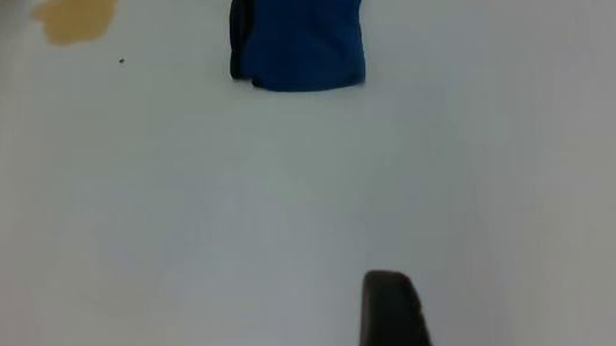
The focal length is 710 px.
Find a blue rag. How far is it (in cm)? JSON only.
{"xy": [295, 19], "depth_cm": 59.7}
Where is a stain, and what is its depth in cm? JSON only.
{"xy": [77, 15], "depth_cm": 63.8}
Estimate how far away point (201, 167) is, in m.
0.549
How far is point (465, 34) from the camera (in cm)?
59.5
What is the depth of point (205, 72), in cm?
59.6
